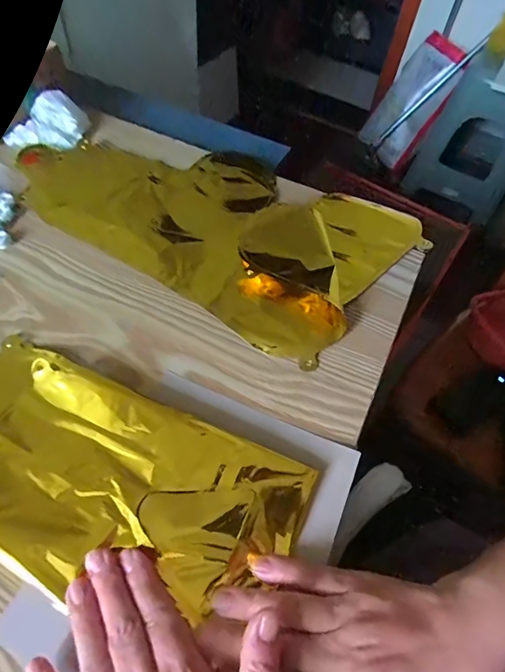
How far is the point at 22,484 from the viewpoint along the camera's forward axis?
0.909 ft

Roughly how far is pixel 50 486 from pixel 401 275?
0.36m

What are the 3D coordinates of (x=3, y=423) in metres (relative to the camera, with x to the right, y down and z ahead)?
(-0.180, 0.063, 0.300)

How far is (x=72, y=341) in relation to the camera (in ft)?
1.14

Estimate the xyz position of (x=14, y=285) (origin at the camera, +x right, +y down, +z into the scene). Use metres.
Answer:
(-0.217, -0.046, 0.378)

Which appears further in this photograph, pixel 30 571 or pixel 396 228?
pixel 396 228

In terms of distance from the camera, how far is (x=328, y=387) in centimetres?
33.8

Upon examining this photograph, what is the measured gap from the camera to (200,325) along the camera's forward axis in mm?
364

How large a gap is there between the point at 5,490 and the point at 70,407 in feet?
0.22

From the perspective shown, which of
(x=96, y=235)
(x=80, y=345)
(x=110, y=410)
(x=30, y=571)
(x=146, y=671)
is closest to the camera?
(x=146, y=671)

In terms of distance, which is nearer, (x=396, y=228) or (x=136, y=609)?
(x=136, y=609)

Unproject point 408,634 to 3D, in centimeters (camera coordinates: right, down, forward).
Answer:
(8.2, 15.8, 21.9)

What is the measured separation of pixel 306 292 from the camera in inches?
14.79

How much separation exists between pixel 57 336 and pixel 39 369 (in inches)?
1.53

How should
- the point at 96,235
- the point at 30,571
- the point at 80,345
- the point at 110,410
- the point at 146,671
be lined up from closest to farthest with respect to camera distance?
the point at 146,671 → the point at 30,571 → the point at 110,410 → the point at 80,345 → the point at 96,235

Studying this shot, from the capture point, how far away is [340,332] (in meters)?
0.36

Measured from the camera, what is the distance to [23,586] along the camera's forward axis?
0.810 ft

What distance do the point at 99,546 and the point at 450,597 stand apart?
0.21 meters

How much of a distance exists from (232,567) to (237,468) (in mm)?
60

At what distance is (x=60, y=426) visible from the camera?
300 mm

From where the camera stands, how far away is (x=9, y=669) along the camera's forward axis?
0.739ft

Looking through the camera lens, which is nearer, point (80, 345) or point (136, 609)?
point (136, 609)

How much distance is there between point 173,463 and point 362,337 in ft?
0.63
